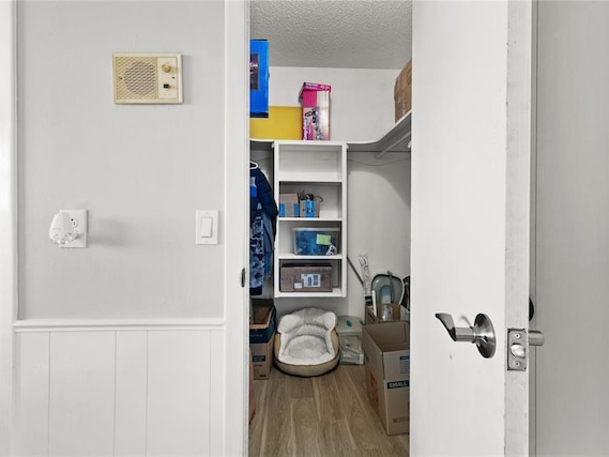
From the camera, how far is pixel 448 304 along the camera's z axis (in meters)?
0.87

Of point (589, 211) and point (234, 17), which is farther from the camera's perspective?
point (234, 17)

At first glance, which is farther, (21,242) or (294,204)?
(294,204)

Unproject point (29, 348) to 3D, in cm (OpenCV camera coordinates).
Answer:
(-87, 38, 110)

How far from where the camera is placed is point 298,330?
115 inches

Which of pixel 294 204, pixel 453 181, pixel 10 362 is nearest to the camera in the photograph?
pixel 453 181

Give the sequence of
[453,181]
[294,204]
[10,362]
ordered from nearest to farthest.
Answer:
1. [453,181]
2. [10,362]
3. [294,204]

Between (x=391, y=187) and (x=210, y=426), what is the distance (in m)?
2.54

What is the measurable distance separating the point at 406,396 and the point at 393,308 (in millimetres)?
1016

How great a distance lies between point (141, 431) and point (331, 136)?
2.59 meters

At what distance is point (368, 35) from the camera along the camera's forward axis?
8.33ft

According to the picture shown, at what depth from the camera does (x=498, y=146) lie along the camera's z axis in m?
0.62

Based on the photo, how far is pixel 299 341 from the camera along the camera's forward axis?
2.85 metres

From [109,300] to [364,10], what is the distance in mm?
2226

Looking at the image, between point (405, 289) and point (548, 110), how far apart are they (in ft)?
7.80

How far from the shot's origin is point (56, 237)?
1067 millimetres

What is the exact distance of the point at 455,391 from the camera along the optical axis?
2.69 ft

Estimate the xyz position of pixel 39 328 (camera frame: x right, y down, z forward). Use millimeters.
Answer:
(-840, 315, 1102)

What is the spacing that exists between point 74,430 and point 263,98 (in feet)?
4.59

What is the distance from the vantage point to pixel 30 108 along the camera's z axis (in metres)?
1.10

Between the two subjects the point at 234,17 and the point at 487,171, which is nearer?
the point at 487,171

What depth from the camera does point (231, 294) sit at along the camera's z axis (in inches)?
44.2

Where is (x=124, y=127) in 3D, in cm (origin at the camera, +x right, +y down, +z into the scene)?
(-58, -32, 112)
